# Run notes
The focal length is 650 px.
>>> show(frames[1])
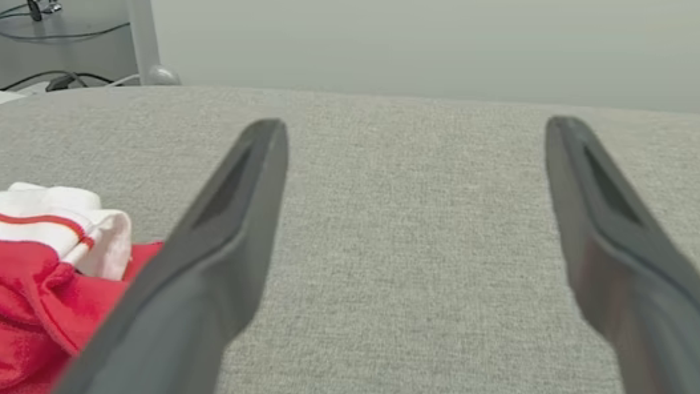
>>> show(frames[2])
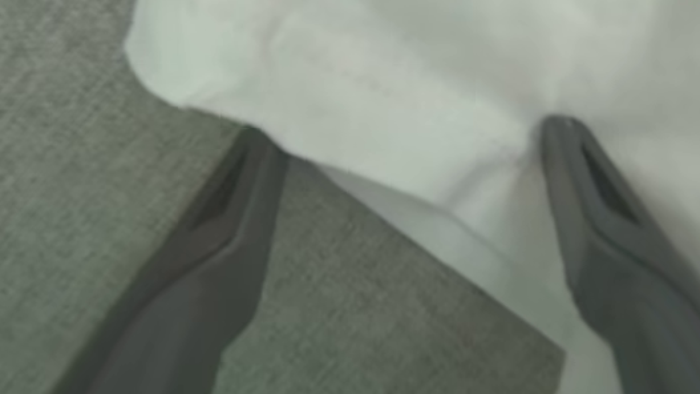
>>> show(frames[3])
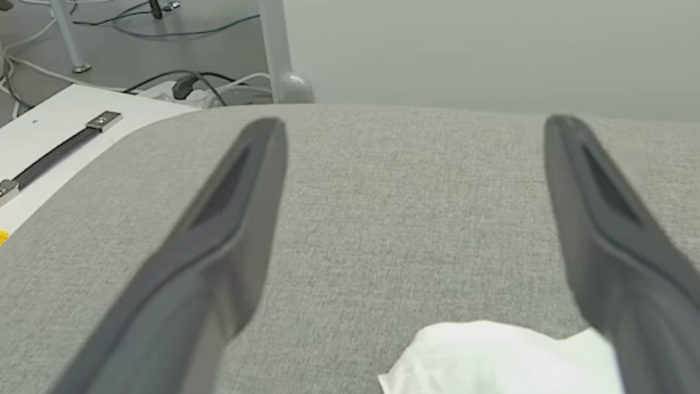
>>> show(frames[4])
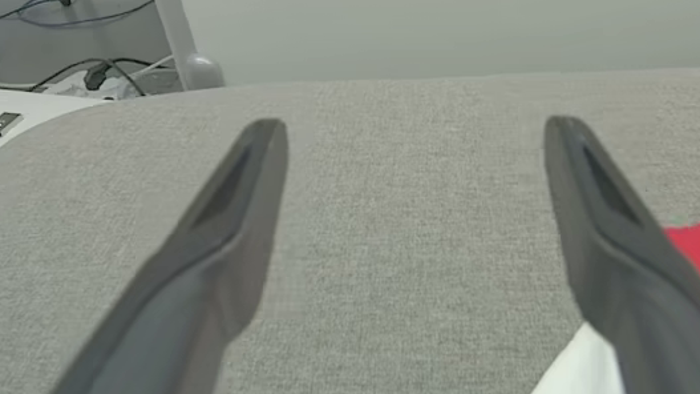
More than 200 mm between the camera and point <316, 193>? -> Yes
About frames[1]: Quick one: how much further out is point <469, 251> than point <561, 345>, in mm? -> 45
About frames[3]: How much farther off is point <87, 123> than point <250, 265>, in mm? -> 752
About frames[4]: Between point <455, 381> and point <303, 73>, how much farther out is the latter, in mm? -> 455
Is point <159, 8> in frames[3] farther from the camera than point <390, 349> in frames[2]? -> Yes
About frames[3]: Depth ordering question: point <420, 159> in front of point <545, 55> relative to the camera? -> Yes
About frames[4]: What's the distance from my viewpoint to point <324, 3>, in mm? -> 636
